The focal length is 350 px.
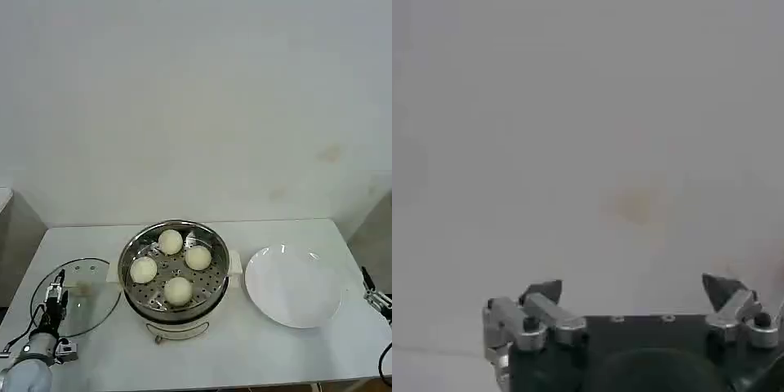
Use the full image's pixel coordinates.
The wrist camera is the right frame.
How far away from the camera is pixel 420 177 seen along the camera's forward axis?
64.9cm

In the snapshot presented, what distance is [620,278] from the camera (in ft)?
2.14

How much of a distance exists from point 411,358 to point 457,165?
13.92 inches

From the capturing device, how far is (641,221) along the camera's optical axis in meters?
0.64

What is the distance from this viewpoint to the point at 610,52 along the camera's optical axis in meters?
0.62

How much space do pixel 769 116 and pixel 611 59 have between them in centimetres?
31.1

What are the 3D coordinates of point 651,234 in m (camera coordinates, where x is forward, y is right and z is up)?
(0.645, 0.120, -0.073)

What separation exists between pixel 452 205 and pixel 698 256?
465 mm

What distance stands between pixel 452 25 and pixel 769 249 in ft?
2.33

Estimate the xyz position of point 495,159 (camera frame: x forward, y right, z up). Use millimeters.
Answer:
(642, -166, 66)

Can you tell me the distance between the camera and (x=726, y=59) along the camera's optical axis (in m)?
0.62

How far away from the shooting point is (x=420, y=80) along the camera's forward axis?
63.5 centimetres

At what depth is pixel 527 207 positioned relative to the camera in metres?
0.65

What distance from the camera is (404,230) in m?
0.66

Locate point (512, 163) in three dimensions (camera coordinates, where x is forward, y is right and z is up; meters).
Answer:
(0.642, -0.134, 0.058)

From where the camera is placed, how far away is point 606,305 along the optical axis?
25.90 inches

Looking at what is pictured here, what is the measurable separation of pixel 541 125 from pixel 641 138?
0.18 metres

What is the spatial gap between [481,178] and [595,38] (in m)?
0.32
